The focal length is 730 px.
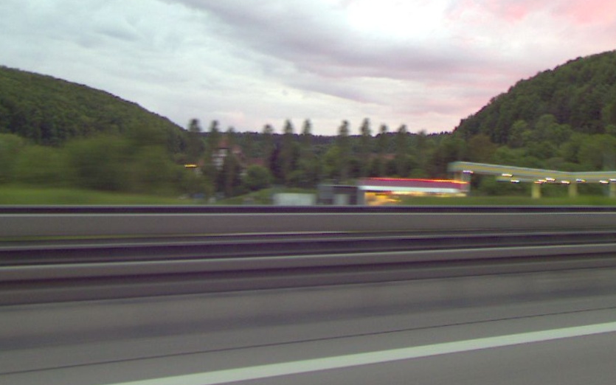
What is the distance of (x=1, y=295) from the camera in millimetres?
5832

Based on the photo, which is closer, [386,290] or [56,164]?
[386,290]

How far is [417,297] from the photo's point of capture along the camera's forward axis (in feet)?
28.9

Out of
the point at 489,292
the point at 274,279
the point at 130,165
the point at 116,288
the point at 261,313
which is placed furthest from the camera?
the point at 130,165

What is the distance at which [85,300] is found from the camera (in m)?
6.55

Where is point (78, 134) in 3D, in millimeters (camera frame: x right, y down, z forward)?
(-21414, -5172, 66945)

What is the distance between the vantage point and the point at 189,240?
9.30m

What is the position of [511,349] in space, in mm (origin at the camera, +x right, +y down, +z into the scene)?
(1840, 1363, 6682)

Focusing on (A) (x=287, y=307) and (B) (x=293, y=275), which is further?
(A) (x=287, y=307)

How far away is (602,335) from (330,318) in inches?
108

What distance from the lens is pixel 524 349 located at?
664 cm

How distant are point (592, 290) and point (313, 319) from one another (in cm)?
484

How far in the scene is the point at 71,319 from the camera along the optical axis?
7279mm

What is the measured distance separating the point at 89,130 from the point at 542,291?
63194mm

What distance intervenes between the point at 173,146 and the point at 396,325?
202 feet

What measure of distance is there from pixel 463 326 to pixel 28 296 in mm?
4379

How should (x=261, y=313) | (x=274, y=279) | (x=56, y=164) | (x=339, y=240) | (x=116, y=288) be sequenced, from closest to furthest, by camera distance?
(x=116, y=288)
(x=274, y=279)
(x=261, y=313)
(x=339, y=240)
(x=56, y=164)

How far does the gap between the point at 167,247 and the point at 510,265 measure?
4337mm

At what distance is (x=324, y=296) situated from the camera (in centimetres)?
804

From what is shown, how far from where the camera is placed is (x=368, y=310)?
8.44m

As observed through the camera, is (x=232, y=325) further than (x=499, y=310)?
No

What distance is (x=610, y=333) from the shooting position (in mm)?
7633

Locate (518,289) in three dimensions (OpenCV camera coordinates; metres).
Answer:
(2.95, 1.31, 10.31)
